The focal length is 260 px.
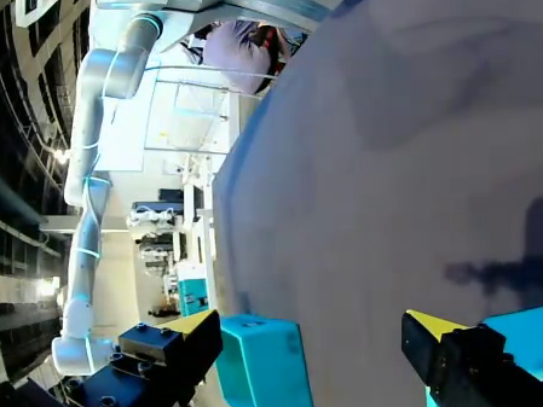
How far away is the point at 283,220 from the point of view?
60.0cm

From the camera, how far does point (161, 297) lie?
5.766 meters

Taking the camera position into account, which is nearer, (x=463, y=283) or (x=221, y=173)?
(x=463, y=283)

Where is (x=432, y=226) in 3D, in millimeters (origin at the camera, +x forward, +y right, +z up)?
(266, 194, -26)

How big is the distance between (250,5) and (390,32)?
24.74 inches

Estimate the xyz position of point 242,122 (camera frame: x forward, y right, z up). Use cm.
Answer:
(325.6, -40.4, 106.5)

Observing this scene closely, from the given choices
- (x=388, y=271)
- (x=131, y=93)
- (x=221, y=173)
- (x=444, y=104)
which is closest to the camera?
(x=444, y=104)

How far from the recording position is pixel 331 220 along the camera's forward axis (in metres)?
0.443

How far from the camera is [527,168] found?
0.513ft

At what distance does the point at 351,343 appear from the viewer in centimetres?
37.5

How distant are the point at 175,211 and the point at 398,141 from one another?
14.164 ft

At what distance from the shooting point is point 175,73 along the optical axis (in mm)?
3122

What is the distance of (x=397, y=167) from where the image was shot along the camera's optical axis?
1.047 feet

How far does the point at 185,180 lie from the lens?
13.744ft

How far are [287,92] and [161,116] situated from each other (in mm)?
3566

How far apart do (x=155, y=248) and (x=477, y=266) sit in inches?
251.12

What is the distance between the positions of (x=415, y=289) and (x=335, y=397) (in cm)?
31.4

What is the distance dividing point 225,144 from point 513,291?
3.316m

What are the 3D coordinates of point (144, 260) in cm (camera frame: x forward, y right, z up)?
(579.6, -325.6, -135.7)

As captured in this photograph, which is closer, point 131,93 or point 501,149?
point 501,149

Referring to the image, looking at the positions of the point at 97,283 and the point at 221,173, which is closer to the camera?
the point at 221,173

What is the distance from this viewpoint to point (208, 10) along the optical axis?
64.8cm

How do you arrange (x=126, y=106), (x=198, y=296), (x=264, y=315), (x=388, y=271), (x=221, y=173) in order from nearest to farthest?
1. (x=388, y=271)
2. (x=264, y=315)
3. (x=221, y=173)
4. (x=198, y=296)
5. (x=126, y=106)
